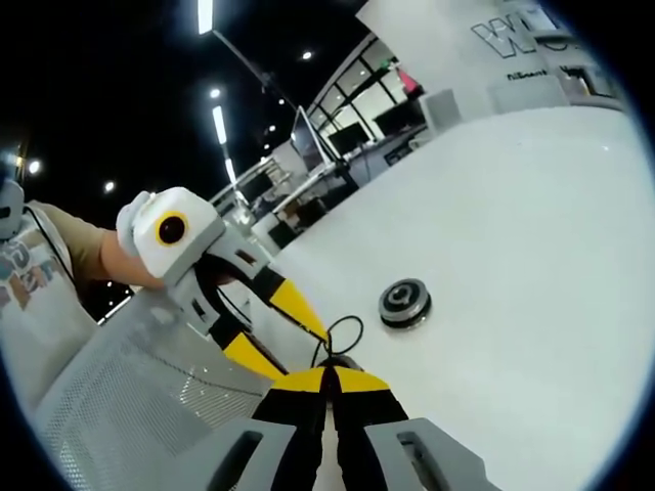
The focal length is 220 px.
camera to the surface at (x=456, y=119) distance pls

Around 47.8in

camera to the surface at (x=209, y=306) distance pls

Around 5.6in

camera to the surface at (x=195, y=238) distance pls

Around 5.9in

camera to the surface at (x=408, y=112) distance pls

Around 80.9in

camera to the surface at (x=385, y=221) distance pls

Around 13.5in

